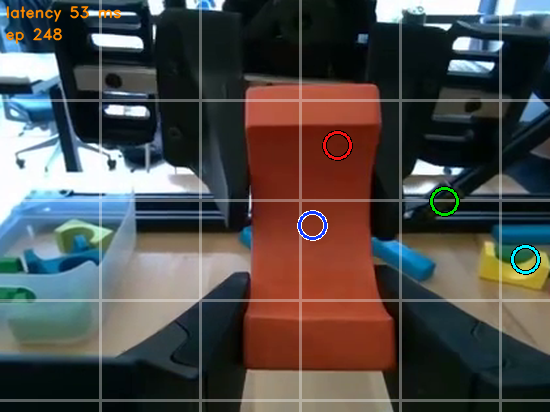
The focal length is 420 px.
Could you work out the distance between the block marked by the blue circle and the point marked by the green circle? 467 mm.
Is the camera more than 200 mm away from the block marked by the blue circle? No.
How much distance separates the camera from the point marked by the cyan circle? 471 mm.
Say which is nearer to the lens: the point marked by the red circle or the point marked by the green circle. The point marked by the red circle.
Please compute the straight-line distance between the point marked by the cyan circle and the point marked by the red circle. 462 mm.
